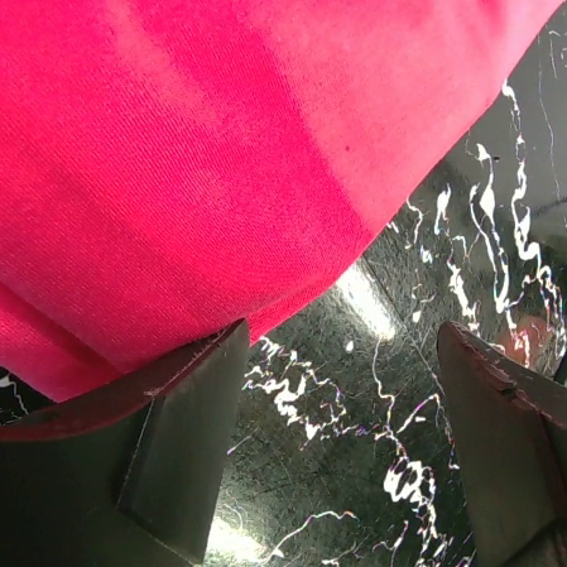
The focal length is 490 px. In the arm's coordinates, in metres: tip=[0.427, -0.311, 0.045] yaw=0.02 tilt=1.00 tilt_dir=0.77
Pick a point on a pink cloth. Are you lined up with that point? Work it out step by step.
Pink cloth: at (179, 143)
Where the gripper would land, going straight down: (274, 310)
Error right in the picture ≈ -0.049 m
Error up in the picture ≈ 0.055 m
Picture right, in the arm's axes = (cos(yaw), sin(yaw)) = (cos(0.02), sin(0.02)) = (1.000, 0.020)
Picture up, in the arm's axes = (-sin(yaw), cos(yaw)) = (-0.020, 1.000)
Move = error right × picture right + error up × picture up = -0.049 × (1.000, 0.020) + 0.055 × (-0.020, 1.000) = (-0.050, 0.054) m
Target = tip + move = (0.427, -0.311) + (-0.050, 0.054) = (0.377, -0.257) m
Distance to move = √((-0.050)² + 0.054²) = 0.074 m
Lined up (within 0.02 m)? 0.074 ≥ 0.02, so no
